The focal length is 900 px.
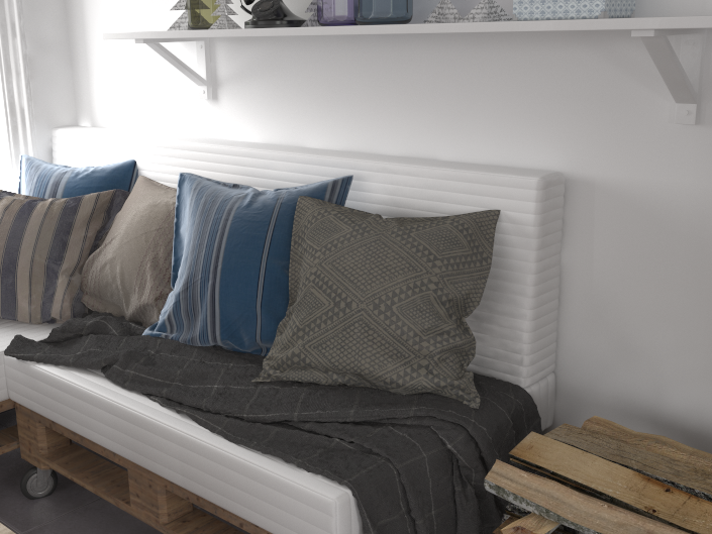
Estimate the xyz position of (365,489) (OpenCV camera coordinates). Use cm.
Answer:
(2, 41, 166)

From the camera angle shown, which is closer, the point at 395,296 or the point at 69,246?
the point at 395,296

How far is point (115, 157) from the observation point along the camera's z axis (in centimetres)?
301

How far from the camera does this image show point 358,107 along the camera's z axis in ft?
7.99

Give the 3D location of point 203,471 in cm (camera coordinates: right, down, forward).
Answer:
(-32, 43, 185)

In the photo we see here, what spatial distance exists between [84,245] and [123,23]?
867 mm

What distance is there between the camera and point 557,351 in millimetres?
2194

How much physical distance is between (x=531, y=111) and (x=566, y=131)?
0.32 feet

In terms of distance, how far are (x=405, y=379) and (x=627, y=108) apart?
0.75m

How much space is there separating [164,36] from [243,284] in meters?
0.80

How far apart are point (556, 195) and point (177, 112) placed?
142cm

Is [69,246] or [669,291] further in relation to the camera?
[69,246]

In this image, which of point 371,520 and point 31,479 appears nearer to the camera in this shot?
point 371,520

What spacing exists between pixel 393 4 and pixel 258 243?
7747 millimetres

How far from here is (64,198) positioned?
273 cm

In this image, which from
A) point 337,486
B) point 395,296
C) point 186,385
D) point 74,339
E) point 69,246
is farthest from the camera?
point 69,246

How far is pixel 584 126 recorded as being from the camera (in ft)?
6.66

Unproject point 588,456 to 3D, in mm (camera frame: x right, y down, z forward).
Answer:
(446, 366, 1755)

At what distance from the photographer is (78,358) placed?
7.30 ft

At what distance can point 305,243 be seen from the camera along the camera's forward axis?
2123 mm

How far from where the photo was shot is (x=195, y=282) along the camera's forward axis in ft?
7.33

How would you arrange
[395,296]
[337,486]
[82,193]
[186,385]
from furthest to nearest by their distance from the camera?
[82,193] > [186,385] > [395,296] > [337,486]

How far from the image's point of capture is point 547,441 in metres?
1.81
